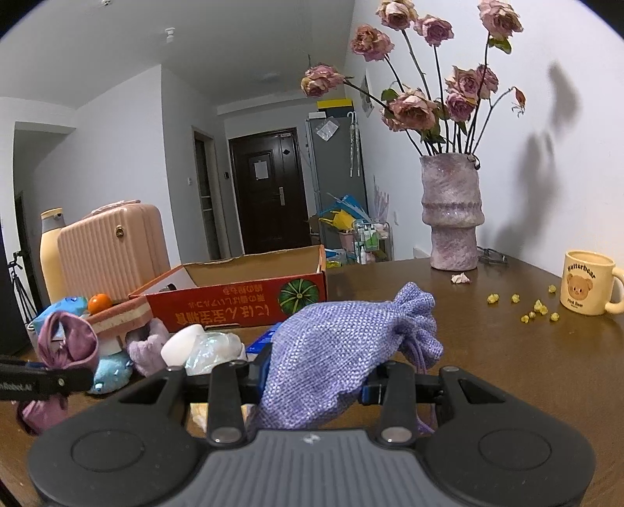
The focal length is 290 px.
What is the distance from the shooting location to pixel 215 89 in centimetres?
336.8

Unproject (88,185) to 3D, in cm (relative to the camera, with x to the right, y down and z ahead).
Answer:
(-264.2, -113.5, 252.4)

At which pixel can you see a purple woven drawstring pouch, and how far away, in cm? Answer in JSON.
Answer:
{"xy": [343, 343], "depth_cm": 10.7}

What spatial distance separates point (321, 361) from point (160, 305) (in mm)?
399

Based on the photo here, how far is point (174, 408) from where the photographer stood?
69mm

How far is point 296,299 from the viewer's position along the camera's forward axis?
0.412 m

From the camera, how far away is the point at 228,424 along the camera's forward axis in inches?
2.43

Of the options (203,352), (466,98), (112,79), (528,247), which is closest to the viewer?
(203,352)

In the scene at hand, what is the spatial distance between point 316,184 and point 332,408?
10.304ft

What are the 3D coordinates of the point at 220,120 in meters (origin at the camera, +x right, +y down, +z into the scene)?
(-1.577, -2.760, 4.255)

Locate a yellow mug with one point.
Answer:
[589, 282]

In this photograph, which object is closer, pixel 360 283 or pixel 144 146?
pixel 360 283

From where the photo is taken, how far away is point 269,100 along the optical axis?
4.065 m

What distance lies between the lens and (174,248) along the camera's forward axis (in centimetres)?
278.9

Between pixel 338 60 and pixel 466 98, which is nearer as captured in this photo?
pixel 466 98

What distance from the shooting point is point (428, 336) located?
0.422 ft

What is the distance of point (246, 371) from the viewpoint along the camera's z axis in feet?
0.327

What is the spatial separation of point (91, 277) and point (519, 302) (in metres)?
0.915

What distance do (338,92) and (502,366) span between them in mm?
3970
